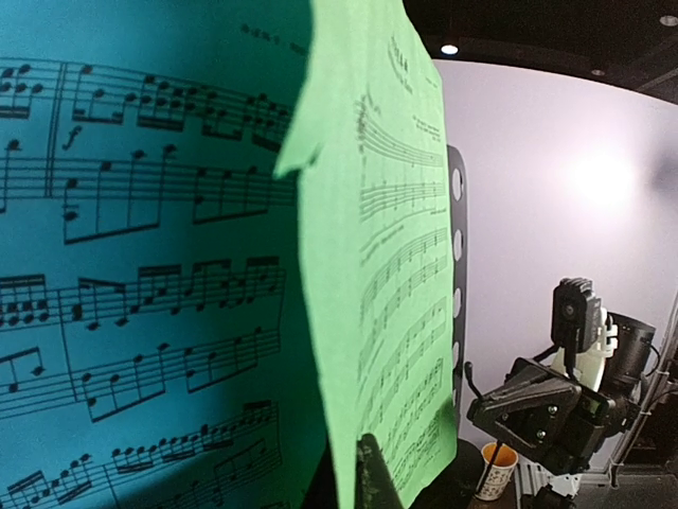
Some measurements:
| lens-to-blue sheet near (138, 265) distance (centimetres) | 6.2 |
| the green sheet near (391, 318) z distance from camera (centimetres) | 14.3 |
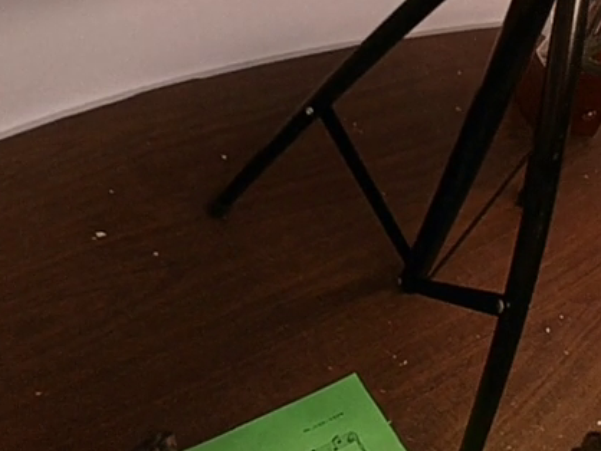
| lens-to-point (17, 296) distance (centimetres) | 34.3 |
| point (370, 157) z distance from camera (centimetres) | 47.1 |
